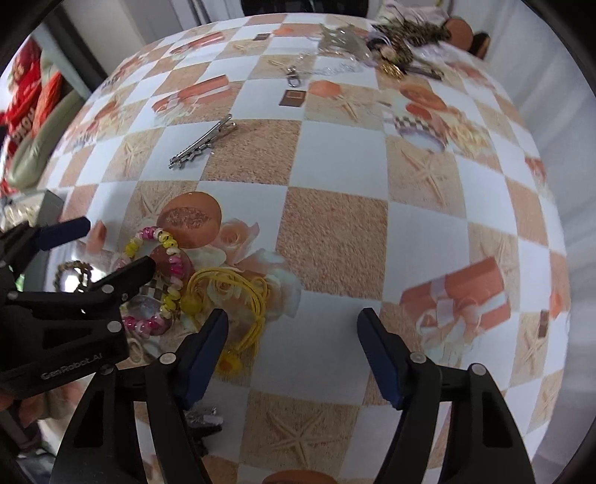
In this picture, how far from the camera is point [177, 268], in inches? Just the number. 5.2
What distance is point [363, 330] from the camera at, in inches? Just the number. 4.3
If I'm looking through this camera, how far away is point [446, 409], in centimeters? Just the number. 10.0
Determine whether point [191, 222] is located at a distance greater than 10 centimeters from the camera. yes
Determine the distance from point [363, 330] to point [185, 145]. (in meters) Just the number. 0.189
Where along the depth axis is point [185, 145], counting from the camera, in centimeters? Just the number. 16.3
